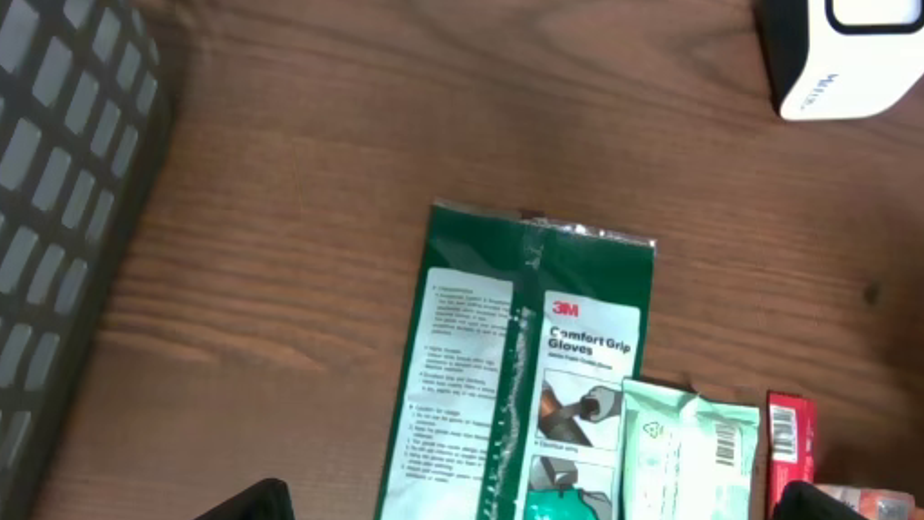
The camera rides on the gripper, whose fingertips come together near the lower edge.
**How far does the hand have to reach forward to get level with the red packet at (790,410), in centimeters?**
22.1 cm

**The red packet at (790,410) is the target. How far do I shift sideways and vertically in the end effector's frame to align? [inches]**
right: 6.3 in, down: 5.6 in

